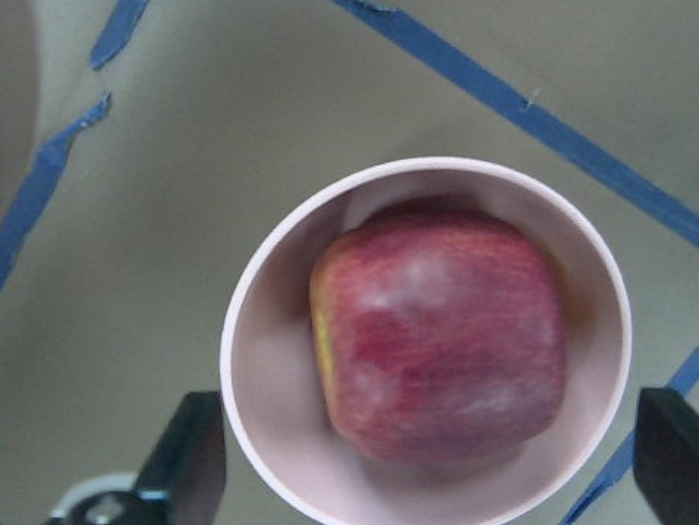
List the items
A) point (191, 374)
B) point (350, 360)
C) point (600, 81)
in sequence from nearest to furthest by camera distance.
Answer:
point (350, 360), point (600, 81), point (191, 374)

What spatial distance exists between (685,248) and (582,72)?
7.7 centimetres

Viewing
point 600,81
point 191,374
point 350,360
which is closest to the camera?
point 350,360

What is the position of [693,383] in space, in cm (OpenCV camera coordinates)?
(13.6, 4.8, 26.5)

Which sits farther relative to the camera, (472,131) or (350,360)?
(472,131)

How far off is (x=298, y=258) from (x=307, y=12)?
0.262ft

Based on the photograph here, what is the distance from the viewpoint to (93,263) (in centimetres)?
23.9

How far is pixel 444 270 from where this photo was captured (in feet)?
0.627

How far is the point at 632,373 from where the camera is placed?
10.34 inches

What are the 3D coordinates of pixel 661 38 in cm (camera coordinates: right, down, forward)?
(10.6, -7.6, 22.7)

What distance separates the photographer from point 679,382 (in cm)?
26.5

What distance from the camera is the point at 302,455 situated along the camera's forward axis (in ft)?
0.713

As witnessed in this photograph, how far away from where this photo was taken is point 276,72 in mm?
224

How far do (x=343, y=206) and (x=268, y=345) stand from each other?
0.053 meters

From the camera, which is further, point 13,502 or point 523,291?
point 13,502

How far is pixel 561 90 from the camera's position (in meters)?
0.230

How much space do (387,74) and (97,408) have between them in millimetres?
158

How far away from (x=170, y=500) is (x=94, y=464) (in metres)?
0.167

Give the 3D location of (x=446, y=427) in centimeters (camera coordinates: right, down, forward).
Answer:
(2.8, 4.7, 19.7)

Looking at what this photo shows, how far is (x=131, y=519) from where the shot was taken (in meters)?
0.100

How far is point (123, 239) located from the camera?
0.237 metres

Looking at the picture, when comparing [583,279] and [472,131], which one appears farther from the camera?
[472,131]

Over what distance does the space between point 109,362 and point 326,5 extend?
14.5cm
